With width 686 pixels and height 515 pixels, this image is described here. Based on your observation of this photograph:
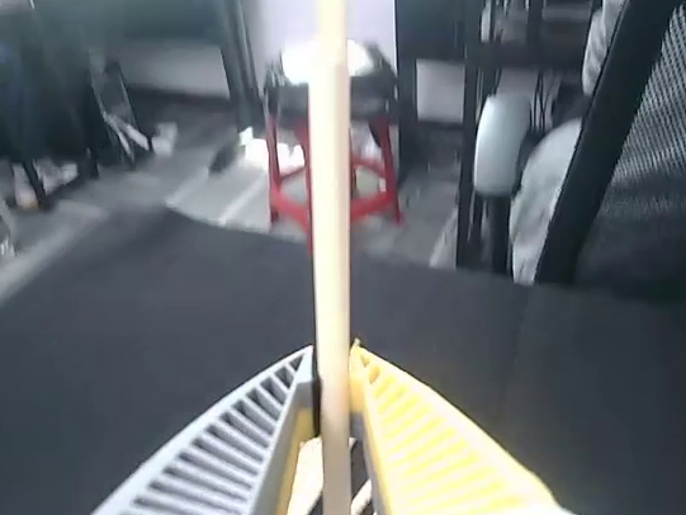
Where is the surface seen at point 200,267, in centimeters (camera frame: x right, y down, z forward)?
(-11.6, 0.8, 47.3)

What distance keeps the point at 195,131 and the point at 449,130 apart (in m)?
0.97

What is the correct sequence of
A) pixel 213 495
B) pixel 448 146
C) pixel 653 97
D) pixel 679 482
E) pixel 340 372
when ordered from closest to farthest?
pixel 213 495 → pixel 340 372 → pixel 679 482 → pixel 653 97 → pixel 448 146

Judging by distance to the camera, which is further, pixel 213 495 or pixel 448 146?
pixel 448 146

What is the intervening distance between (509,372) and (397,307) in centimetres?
9.3

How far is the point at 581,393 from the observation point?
353mm

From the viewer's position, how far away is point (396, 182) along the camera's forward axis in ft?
6.00

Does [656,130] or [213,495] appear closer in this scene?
[213,495]

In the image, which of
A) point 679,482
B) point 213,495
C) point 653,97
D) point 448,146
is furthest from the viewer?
point 448,146

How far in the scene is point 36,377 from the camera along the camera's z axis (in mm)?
391

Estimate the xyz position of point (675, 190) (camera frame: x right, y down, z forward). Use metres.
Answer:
(0.270, -0.054, 0.465)

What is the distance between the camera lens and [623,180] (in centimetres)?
48.1

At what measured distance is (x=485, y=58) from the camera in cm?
116.0

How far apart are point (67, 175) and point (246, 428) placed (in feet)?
7.01

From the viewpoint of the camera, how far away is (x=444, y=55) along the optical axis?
168.9cm

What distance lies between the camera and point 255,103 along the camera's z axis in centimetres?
217.0

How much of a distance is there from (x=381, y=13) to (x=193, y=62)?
2.612 ft

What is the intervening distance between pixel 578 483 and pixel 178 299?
0.30 metres

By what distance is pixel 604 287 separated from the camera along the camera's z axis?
1.871ft

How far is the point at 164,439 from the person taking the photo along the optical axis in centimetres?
34.6

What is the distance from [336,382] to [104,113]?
2149mm

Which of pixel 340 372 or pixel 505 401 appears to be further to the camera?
pixel 505 401

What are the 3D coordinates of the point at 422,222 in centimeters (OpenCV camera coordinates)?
(23.0, -10.1, 165.5)
